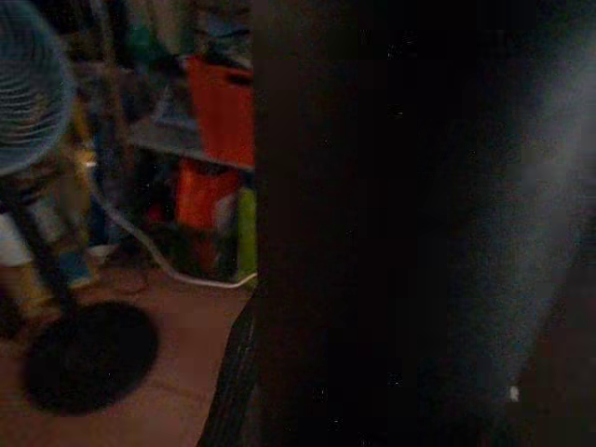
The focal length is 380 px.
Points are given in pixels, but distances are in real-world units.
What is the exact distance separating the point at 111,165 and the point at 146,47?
0.310 metres

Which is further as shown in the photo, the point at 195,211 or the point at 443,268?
the point at 195,211

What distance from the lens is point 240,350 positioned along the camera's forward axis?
73mm

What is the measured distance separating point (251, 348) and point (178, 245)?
92.9 centimetres

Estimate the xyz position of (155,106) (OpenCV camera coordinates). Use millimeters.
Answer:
(-345, -272, 902)

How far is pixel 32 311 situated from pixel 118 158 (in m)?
0.446

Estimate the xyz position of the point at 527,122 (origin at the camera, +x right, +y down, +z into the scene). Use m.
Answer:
(0.028, -0.012, 0.046)

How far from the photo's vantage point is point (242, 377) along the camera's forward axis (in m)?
0.068

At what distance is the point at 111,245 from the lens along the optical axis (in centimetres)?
102.3

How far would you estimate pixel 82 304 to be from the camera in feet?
3.124

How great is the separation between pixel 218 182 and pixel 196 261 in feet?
0.813

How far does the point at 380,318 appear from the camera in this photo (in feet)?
0.190

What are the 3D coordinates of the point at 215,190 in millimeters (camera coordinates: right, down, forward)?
(-184, -65, 834)

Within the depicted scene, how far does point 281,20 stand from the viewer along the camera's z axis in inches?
1.68

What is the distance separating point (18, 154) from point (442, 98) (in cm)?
56.4

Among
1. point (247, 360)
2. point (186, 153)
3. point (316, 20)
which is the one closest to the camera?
point (316, 20)

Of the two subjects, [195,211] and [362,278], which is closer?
[362,278]

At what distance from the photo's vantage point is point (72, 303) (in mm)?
807

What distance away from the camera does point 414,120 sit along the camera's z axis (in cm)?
5.1

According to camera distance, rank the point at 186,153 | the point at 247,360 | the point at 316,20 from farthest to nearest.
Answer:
the point at 186,153, the point at 247,360, the point at 316,20

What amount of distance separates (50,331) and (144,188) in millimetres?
401

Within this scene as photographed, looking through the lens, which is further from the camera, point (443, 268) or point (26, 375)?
point (26, 375)

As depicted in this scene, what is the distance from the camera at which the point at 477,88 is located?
48 millimetres
